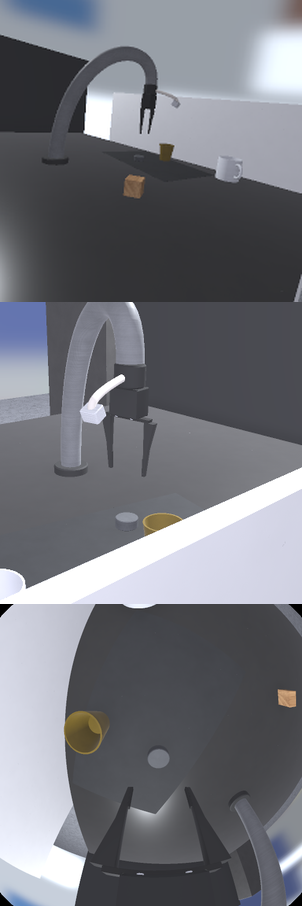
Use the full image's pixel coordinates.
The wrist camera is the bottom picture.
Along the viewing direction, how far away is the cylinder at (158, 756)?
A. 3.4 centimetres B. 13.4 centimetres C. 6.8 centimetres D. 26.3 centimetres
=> D
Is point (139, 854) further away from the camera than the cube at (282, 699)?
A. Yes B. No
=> A
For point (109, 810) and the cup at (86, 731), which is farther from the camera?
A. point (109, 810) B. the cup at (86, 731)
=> A
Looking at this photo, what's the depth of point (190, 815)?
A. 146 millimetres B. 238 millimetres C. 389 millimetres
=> C
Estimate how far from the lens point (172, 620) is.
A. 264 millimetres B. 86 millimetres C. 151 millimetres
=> C
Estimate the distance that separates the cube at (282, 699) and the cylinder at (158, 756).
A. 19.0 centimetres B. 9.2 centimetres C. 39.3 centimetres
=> C
